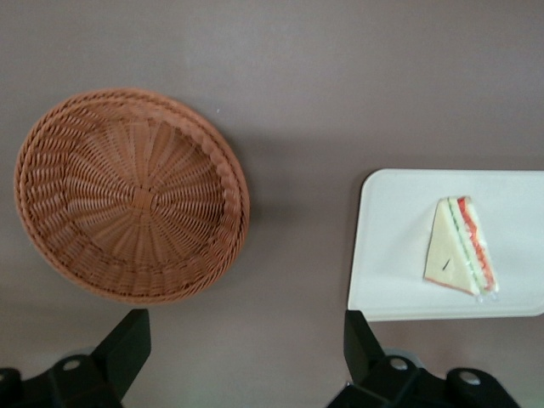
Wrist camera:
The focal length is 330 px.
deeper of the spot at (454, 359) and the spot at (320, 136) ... the spot at (454, 359)
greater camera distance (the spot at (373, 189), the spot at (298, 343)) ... the spot at (298, 343)
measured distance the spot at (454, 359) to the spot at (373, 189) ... 395 mm
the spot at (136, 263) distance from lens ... 491 mm
